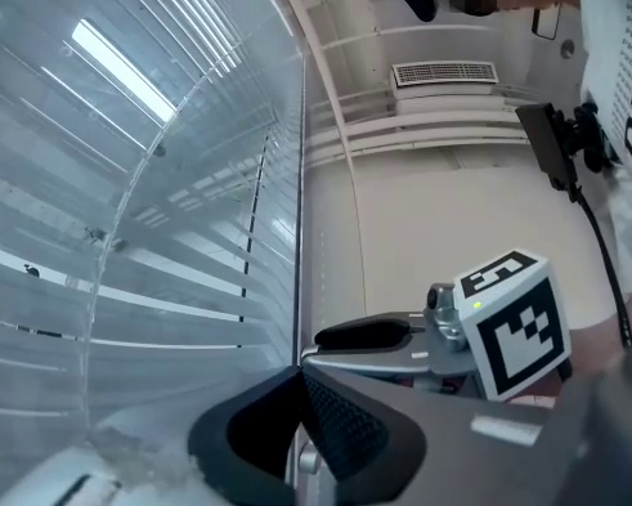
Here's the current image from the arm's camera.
the surface at [416, 164] depth (from camera): 1.94 m.
sensor-to-surface at [375, 237] distance: 1.70 m.
distance from camera to the surface at [406, 108]: 1.48 m.
the surface at [299, 117] depth from viewpoint: 0.29 m.
measured depth of the surface at [430, 243]: 1.57 m.
